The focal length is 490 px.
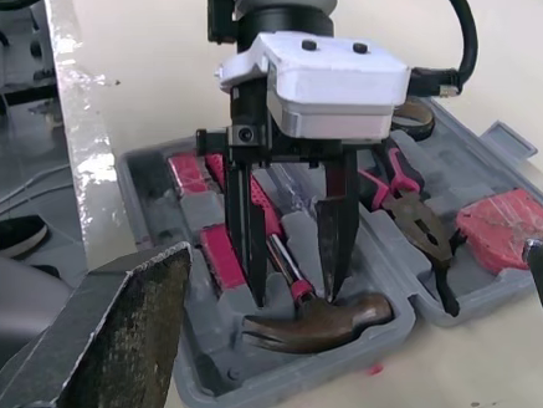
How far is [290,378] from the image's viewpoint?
216 millimetres

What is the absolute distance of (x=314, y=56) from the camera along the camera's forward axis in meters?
0.169

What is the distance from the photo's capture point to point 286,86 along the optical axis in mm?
165

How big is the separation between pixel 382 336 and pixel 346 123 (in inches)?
4.33

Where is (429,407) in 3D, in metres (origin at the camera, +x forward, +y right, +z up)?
(0.218, 0.074, -0.095)

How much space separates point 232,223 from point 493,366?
14.8 cm

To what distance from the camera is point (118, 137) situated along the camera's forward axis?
38.9cm

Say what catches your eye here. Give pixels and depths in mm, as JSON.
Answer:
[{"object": "pliers", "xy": [411, 209], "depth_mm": 294}]

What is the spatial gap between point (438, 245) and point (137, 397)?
0.756 feet

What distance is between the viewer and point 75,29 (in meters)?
0.537

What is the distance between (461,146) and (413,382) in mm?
189

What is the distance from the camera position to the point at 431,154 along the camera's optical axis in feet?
1.130

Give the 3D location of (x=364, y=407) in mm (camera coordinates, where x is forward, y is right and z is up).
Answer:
(219, 43, -94)

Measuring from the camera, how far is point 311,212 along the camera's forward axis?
29.9cm

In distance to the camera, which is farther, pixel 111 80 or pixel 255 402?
pixel 111 80

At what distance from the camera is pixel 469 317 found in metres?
0.242

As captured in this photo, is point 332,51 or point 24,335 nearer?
point 332,51
